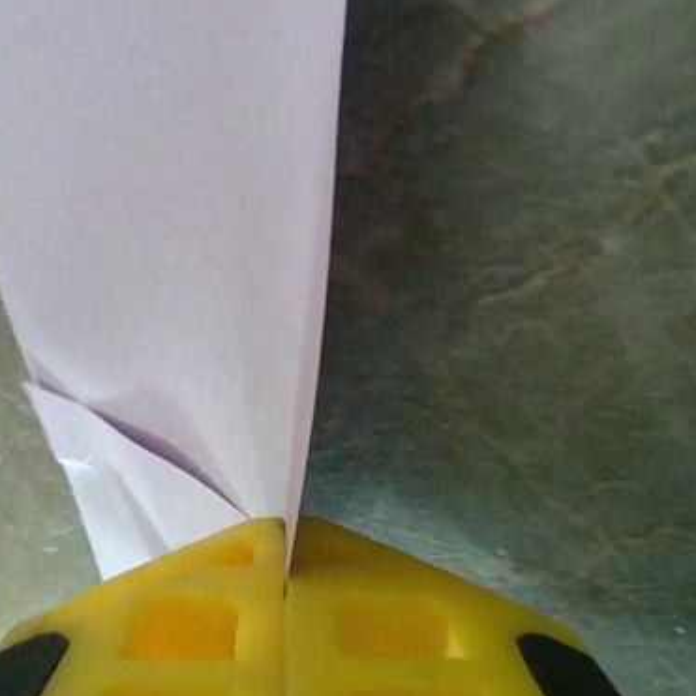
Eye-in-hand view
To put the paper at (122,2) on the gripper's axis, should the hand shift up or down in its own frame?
up
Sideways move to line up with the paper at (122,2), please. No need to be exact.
2 cm left
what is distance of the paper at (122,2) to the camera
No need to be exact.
around 9 cm
